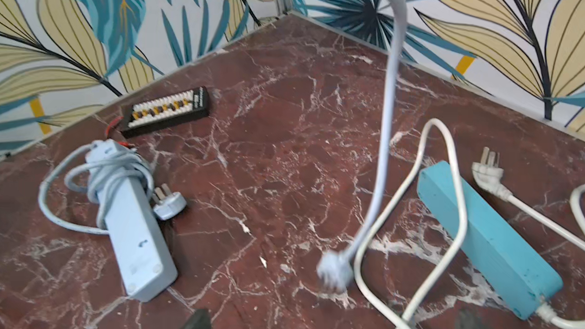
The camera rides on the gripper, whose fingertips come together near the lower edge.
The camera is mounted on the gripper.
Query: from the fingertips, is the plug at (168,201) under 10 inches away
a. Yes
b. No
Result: b
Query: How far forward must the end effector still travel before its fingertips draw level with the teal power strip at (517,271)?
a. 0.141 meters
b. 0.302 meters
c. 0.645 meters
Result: a
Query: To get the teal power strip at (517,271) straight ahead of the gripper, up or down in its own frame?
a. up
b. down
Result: b
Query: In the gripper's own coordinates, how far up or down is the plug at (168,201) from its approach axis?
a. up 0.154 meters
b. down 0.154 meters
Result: b
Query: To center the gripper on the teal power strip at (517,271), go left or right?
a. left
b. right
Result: b
